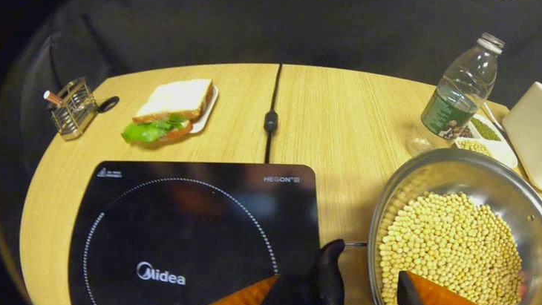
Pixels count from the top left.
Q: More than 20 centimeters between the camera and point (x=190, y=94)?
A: yes
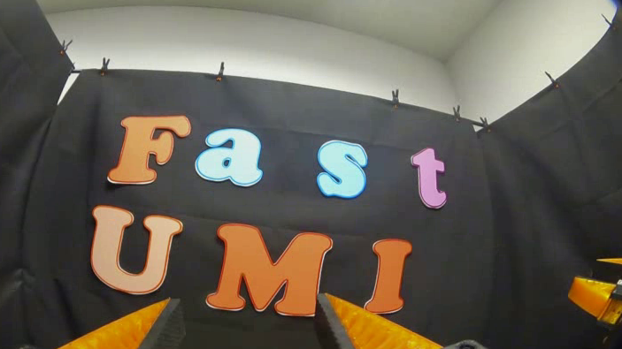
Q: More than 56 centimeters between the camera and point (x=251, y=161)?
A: yes
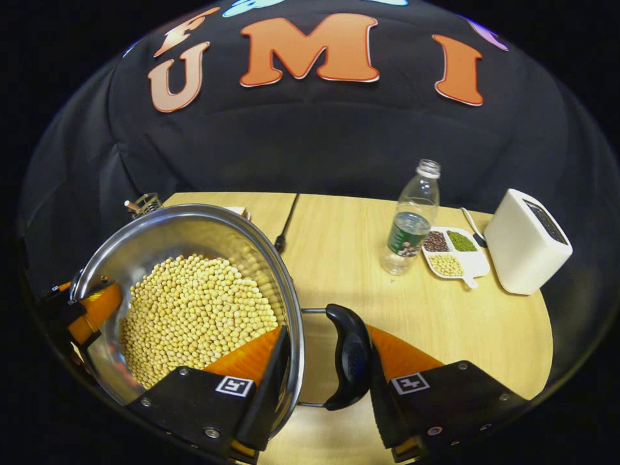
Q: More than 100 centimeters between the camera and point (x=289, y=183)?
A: no
